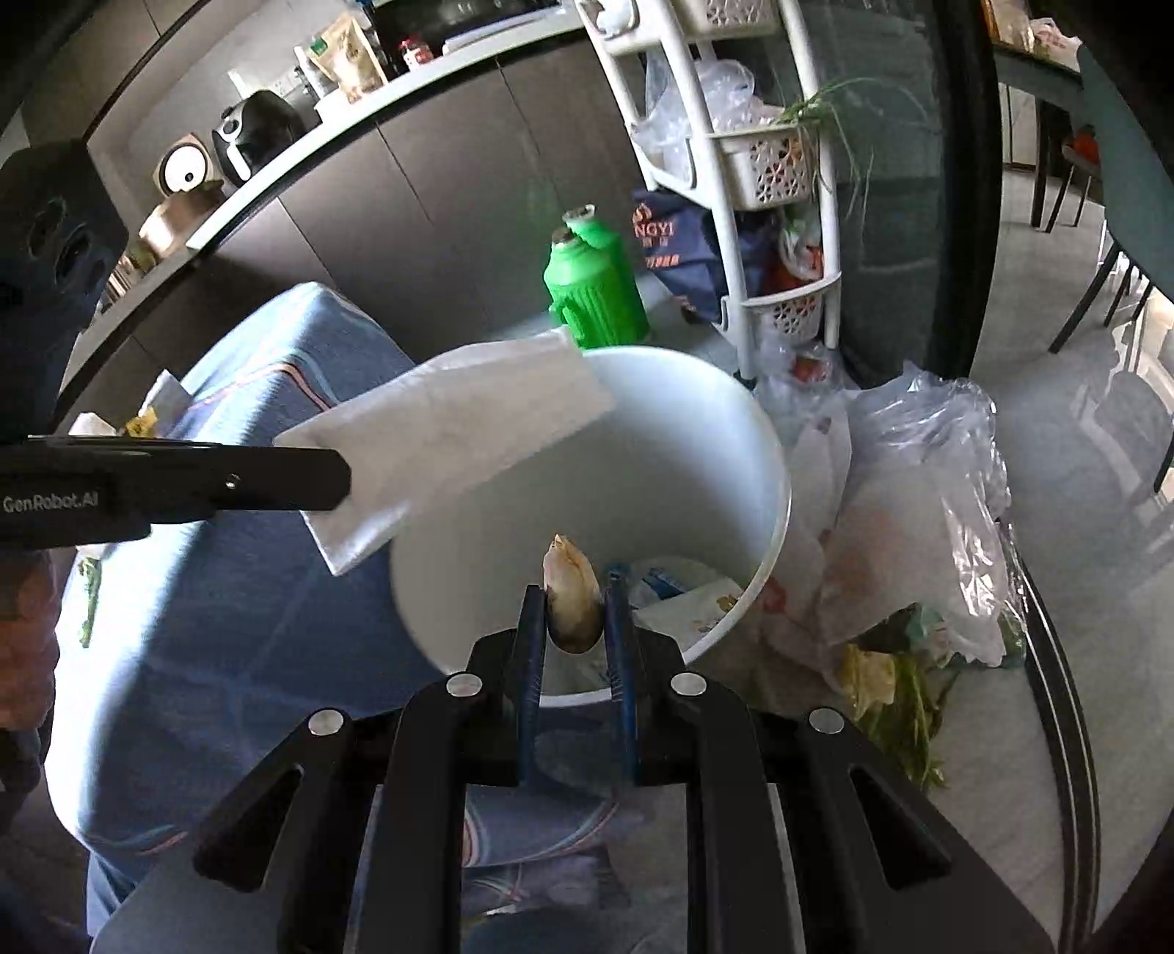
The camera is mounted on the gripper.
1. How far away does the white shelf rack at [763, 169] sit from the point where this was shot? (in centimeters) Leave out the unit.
48
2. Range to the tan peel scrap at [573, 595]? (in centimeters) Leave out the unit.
12
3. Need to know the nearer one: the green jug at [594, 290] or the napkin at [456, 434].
napkin
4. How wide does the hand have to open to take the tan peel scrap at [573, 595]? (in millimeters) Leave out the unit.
15
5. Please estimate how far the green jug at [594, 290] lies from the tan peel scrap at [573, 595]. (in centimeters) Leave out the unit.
74
